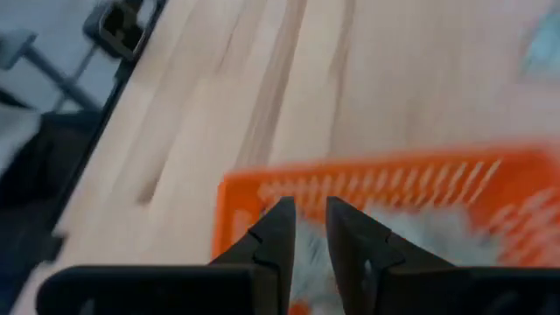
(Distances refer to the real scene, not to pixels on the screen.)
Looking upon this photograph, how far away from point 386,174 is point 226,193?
0.266 feet

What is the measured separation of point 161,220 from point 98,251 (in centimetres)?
5.9

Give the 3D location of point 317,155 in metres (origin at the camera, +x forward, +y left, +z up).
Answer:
(0.203, -0.025, 0.003)

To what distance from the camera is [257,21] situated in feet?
0.923

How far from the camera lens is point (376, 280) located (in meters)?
0.063

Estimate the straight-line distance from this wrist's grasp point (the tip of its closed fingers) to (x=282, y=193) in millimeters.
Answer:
53

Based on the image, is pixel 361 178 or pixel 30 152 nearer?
pixel 361 178

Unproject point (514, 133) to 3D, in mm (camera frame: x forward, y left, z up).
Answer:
(171, -141, 16)

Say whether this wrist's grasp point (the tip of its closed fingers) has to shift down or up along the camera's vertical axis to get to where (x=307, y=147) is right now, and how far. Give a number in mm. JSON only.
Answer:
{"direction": "up", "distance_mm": 27}

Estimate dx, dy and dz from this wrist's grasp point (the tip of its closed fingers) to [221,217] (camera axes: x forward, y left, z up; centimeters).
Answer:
(3.3, 4.1, -1.0)

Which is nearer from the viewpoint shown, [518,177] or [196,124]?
[518,177]

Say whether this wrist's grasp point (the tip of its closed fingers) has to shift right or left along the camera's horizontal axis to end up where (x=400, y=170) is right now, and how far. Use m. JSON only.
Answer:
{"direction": "right", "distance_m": 0.046}

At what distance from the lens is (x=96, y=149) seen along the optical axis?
0.274 m

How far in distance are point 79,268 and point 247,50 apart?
262 millimetres

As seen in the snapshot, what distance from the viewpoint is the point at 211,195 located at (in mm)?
215

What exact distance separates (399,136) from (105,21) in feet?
0.957

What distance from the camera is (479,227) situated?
0.150 metres

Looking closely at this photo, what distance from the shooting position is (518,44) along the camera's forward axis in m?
0.193

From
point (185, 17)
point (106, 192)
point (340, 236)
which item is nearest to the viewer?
point (340, 236)

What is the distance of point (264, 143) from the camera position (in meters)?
0.220

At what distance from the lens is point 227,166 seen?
221mm

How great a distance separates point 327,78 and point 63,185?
0.263 m

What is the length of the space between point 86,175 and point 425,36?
1.042 ft

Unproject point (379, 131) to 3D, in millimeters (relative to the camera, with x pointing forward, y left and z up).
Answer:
(197, -68, 19)

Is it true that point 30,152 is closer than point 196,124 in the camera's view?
No

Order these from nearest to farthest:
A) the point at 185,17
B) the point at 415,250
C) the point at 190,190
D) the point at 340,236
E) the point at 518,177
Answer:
1. the point at 415,250
2. the point at 340,236
3. the point at 518,177
4. the point at 190,190
5. the point at 185,17

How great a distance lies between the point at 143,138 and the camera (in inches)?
10.26
